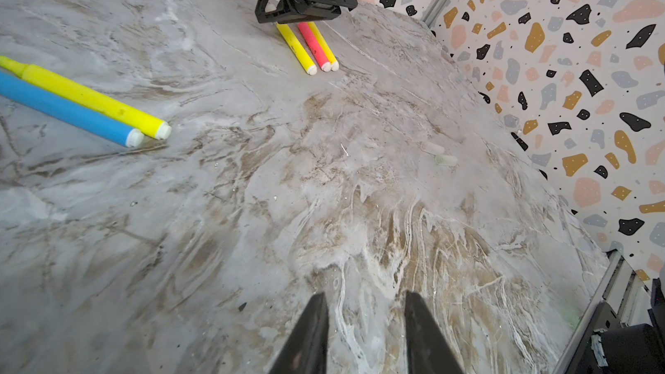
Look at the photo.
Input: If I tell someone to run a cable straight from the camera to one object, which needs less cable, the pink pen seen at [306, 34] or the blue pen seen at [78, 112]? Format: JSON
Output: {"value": "the blue pen"}
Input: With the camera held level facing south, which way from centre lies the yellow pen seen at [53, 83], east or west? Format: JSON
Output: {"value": "east"}
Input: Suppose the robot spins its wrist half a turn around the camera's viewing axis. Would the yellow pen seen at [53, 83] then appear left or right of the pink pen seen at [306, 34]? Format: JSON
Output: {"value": "right"}
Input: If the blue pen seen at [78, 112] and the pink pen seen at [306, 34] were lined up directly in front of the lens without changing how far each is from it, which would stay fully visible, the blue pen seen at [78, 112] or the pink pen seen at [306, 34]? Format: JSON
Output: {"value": "the blue pen"}
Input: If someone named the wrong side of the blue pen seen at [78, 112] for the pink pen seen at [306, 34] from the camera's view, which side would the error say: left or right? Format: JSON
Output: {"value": "left"}
